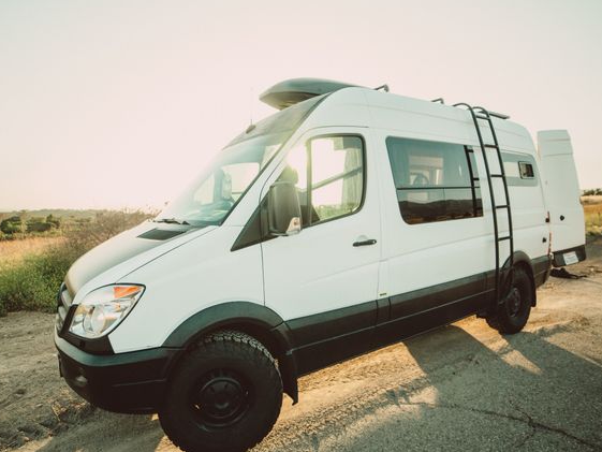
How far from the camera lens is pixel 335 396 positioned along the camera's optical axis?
3198 mm

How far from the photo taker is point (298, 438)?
262 cm

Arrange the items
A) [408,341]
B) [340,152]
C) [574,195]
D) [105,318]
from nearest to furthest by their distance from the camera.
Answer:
[105,318], [340,152], [408,341], [574,195]

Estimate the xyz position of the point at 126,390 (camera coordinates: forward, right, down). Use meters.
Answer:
(2.02, -1.05, 0.97)

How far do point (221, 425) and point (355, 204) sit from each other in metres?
1.92

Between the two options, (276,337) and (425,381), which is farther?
(425,381)

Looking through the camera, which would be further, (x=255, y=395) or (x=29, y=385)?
(x=29, y=385)

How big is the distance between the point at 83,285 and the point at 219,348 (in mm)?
985

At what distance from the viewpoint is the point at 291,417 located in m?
2.90

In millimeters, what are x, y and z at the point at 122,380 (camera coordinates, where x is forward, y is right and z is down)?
(2000, -1060, 908)

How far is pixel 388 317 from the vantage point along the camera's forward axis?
10.6 ft

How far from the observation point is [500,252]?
4416mm

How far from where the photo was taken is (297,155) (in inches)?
106

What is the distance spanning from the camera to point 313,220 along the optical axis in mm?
2722

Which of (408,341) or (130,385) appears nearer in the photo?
(130,385)

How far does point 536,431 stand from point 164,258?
2.86 metres

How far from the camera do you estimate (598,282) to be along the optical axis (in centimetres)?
762

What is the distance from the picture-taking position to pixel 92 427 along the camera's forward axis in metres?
2.74

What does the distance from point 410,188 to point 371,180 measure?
1.70 feet

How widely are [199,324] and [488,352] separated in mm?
3431

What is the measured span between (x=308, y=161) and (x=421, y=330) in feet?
6.65

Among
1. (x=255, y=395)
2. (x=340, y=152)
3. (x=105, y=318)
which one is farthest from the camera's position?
(x=340, y=152)

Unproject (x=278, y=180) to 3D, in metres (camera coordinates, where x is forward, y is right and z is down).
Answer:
(2.46, -0.17, -0.33)
